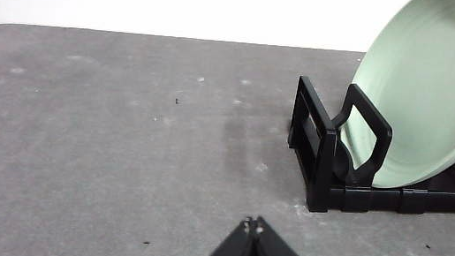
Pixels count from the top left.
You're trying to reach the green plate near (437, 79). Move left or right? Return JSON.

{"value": "right"}

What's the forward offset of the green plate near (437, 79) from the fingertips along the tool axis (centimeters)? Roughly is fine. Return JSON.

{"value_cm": 24}

